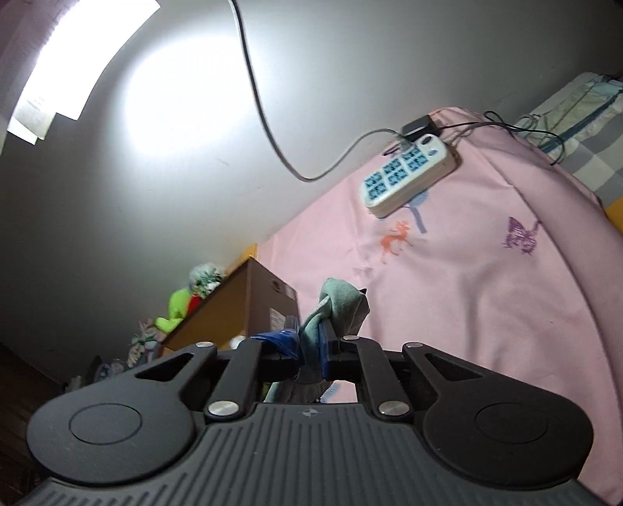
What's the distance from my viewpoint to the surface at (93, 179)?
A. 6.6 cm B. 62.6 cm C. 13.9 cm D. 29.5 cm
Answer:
B.
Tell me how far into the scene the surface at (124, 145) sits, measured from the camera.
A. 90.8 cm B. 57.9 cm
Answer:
B.
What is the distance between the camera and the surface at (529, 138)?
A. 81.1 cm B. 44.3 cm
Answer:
B.
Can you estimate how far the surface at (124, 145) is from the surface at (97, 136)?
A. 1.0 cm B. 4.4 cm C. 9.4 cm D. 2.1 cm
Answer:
C.
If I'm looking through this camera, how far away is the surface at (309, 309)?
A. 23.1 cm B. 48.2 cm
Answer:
B.
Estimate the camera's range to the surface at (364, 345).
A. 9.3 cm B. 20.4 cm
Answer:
A.
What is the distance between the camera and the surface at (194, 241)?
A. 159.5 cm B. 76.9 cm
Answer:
B.
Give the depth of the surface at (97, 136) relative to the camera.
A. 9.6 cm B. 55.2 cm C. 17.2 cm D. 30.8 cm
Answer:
B.
